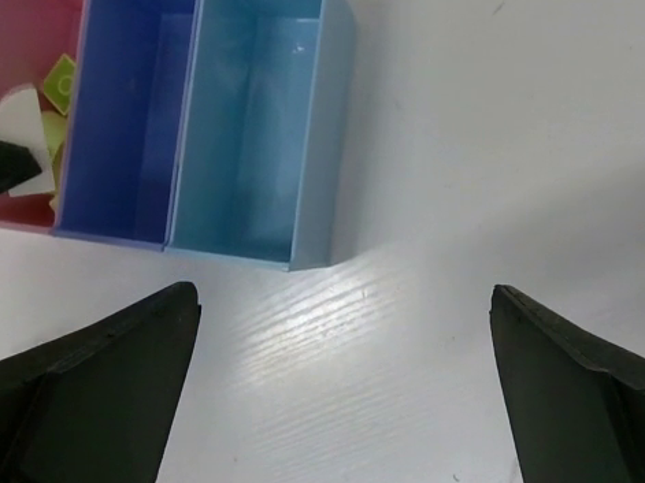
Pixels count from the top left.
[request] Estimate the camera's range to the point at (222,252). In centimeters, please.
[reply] 31.4 cm, roughly.
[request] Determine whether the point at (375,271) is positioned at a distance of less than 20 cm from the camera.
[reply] No.
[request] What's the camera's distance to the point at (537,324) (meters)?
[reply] That's 0.108 m.
